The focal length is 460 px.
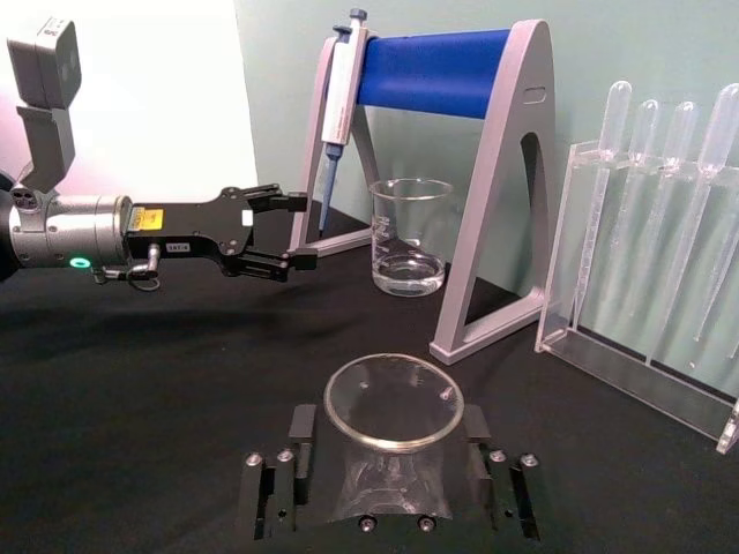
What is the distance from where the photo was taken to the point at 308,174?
1.821 feet

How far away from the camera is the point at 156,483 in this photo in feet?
0.966

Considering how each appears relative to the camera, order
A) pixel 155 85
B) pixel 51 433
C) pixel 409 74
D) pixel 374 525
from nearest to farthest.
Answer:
pixel 374 525 → pixel 51 433 → pixel 409 74 → pixel 155 85

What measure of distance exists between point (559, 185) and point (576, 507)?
28.3cm

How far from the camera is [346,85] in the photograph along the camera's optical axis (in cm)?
48.2

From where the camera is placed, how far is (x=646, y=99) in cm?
36.1

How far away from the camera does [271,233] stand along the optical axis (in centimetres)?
71.6

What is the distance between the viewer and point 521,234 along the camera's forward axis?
1.634 feet

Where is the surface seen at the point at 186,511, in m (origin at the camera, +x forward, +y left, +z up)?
(0.275, 0.110, -0.143)

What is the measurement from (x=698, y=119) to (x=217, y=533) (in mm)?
392

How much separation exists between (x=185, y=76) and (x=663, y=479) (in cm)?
98.9

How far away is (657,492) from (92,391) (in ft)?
1.390

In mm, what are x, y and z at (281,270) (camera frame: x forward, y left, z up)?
(359, 67, 5)

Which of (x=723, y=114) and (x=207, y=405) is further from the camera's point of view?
(x=207, y=405)

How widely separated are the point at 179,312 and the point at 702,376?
0.500 m

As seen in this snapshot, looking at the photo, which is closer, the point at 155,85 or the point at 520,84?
the point at 520,84

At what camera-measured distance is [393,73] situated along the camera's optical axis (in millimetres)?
453

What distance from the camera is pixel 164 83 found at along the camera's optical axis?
0.896m

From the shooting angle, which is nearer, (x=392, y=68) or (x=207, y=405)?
(x=207, y=405)

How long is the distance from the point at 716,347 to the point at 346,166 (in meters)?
0.549

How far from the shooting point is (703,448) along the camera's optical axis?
12.29 inches

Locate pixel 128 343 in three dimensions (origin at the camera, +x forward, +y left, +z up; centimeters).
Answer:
(44.1, 23.2, -6.5)

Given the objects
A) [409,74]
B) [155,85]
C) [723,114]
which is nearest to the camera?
[723,114]
